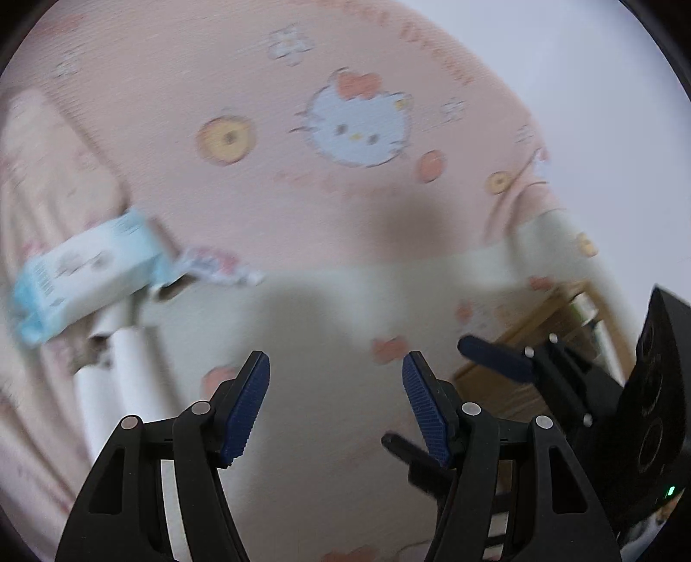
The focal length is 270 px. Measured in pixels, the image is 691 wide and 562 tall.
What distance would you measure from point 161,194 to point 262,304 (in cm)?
19.4

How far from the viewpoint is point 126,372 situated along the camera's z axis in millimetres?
155

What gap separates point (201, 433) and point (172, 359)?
0.20m

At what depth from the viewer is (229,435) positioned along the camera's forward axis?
6.7 centimetres

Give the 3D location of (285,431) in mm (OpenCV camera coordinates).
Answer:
(-53, 135, 218)

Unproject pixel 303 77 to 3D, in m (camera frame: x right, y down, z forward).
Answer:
(-0.048, -0.268, 0.257)

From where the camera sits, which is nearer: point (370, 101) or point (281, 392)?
point (281, 392)

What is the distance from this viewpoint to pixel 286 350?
274 millimetres

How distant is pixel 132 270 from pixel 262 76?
261 millimetres

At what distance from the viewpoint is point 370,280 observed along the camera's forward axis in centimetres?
39.3

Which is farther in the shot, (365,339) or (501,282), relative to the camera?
(501,282)

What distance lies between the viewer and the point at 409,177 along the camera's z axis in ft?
1.42

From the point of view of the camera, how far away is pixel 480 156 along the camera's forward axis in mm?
457

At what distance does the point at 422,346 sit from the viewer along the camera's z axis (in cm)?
34.9

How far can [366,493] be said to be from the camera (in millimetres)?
199

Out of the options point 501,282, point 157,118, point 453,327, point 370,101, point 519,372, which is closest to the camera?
point 519,372

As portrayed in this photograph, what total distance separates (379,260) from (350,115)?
0.769ft

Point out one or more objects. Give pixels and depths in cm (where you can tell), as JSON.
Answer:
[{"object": "small pink tube", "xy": [215, 266], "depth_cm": 26.3}, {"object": "light blue tissue pack", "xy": [87, 270]}, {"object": "white wall", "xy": [582, 65]}]
